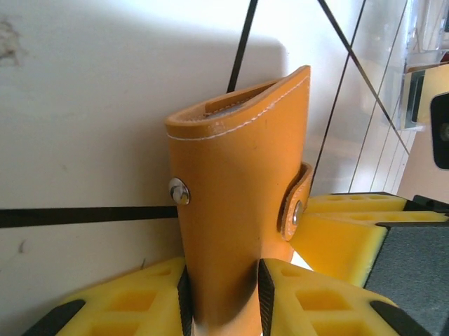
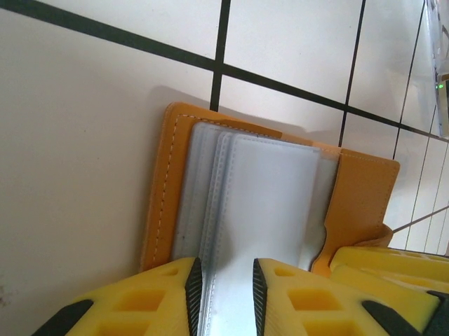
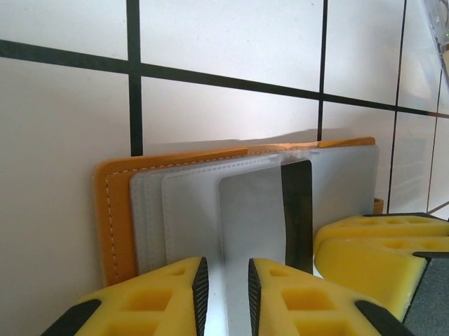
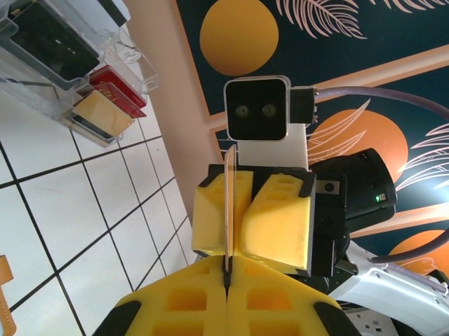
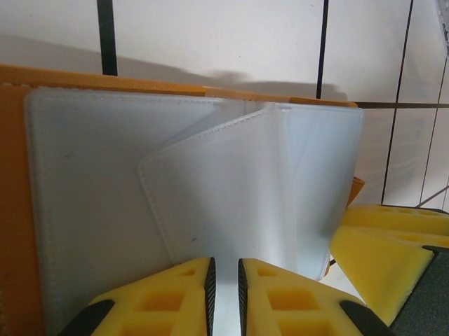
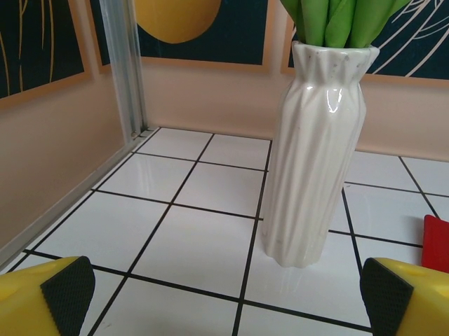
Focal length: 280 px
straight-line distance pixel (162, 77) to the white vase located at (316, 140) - 0.391m.
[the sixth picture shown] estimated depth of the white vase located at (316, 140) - 0.181m.
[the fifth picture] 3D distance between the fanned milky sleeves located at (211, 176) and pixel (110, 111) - 0.035m.
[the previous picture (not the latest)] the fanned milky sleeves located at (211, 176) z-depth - 0.085m.
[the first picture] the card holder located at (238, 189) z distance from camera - 0.068m.
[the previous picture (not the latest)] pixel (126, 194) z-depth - 0.069m.
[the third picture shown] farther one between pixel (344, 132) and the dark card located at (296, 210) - Pixel (344, 132).
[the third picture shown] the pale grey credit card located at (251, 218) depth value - 0.109m.
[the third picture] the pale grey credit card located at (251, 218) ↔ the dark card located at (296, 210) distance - 0.027m.
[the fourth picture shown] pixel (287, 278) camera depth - 0.073m.
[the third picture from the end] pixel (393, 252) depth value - 0.693m.
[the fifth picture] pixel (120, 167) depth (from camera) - 0.067m.
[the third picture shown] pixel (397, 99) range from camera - 0.206m.
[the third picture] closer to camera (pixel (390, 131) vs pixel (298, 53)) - Pixel (298, 53).
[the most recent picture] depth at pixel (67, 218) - 0.295m.
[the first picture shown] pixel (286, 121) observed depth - 0.088m.
